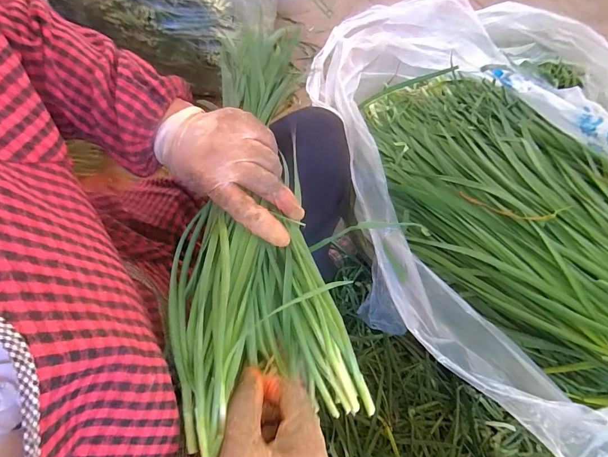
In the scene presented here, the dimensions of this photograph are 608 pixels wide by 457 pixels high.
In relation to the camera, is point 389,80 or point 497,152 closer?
point 497,152

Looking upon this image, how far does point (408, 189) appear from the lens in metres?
0.507

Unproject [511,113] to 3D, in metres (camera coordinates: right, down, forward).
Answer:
(0.333, -0.182, 0.539)

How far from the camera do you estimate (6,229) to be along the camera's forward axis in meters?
0.188

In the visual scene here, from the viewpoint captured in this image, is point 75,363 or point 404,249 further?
point 404,249

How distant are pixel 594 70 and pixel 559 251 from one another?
62.1 centimetres

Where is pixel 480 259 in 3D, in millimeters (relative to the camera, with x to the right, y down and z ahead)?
(225, 40, 423)

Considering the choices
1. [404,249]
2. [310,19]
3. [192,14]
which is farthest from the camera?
[310,19]

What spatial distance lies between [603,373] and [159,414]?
1.553 ft

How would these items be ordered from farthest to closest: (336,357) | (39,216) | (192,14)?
(192,14) > (336,357) > (39,216)

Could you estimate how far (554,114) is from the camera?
0.465 meters

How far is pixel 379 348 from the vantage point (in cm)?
67.4

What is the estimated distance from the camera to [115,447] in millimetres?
206

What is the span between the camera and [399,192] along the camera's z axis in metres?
0.514

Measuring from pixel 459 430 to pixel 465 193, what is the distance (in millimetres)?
460

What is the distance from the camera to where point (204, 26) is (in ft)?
2.837

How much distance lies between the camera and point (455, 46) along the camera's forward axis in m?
0.579

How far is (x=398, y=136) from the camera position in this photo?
1.823ft

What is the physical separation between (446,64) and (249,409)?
2.043ft

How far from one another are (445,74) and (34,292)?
2.117ft

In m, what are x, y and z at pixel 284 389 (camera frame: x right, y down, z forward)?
(-0.014, 0.120, 0.253)

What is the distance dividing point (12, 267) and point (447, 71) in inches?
25.21

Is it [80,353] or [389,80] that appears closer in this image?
[80,353]
